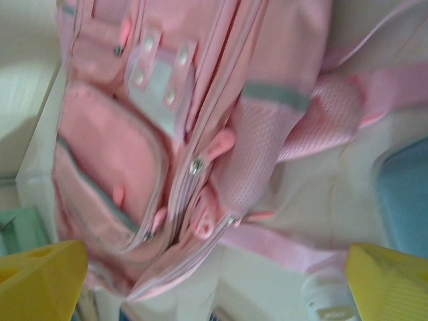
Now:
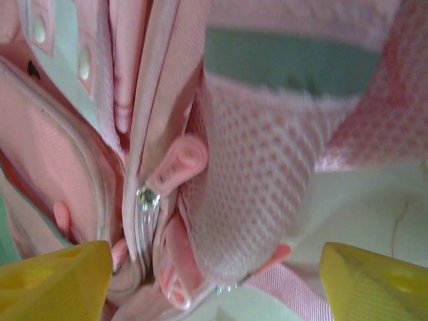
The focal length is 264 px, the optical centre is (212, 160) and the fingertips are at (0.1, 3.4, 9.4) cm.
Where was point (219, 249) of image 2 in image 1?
[240, 184]
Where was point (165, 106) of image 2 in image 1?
[217, 115]
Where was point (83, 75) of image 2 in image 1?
[169, 100]
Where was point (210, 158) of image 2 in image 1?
[238, 137]
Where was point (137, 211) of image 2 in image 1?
[185, 178]
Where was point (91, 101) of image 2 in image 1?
[172, 114]
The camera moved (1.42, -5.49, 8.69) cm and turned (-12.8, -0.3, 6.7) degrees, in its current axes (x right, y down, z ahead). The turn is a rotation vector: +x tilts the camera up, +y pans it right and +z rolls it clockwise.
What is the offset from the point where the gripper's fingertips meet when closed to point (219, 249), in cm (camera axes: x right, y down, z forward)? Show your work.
Match in image 1: (240, 184)
Lens distortion: small
Without the rotation = (240, 184) rotated by (12.8, 0.3, -6.7) degrees = (241, 121)
Parallax in y = 121 - 249 = -128 px
Pixels from centre = 121 - 160 = -39 px
Depth = (focal length * move down - pixels from centre * move ahead) / parallax = (264 * (-5.49) - (-39) * 8.69) / (-128) = (-1449.36 - (-338.91)) / (-128) = -1110.45 / (-128) = 8.7 cm
Right of the camera = (x - centre x) * depth / focal length = (219 - 212) * 8.7 / 264 = 0.2 cm
Down from the camera = (y - centre y) * depth / focal length = (249 - 160) * 8.7 / 264 = 2.9 cm
Offset = (right, down, depth) - fingertips = (0.2, 2.9, 8.7) - (0.1, 3.4, 9.4) = (0.1, -0.5, -0.7) cm
Between the fingers? yes
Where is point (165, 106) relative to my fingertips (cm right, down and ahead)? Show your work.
Match in image 1: (217, 115)
Lens distortion: small
Without the rotation = (217, 115) rotated by (12.8, 0.3, -6.7) degrees = (210, 51)
Parallax in y = 51 - 106 = -55 px
Pixels from centre = 51 - 160 = -109 px
Depth = (focal length * move down - pixels from centre * move ahead) / parallax = (264 * (-5.49) - (-109) * 8.69) / (-55) = (-1449.36 - (-947.21)) / (-55) = -502.15 / (-55) = 9.1 cm
Right of the camera = (x - centre x) * depth / focal length = (165 - 212) * 9.1 / 264 = -1.6 cm
Down from the camera = (y - centre y) * depth / focal length = (106 - 160) * 9.1 / 264 = -1.9 cm
Offset = (right, down, depth) - fingertips = (-1.6, -1.9, 9.1) - (0.1, 3.4, 9.4) = (-1.7, -5.3, -0.3) cm
Between the fingers? no
